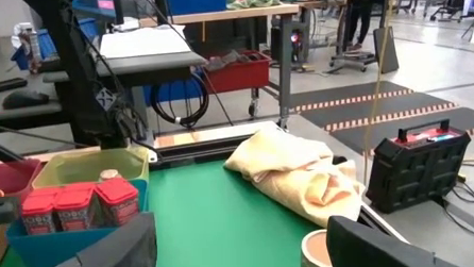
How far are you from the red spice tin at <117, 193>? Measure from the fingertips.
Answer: About 0.419 metres straight-line.
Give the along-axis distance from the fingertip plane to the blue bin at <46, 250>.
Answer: 0.301 metres more.
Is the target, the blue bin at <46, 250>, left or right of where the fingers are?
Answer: I'd say left.
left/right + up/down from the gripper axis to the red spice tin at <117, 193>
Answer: Move 0.150 metres left and 0.153 metres down.
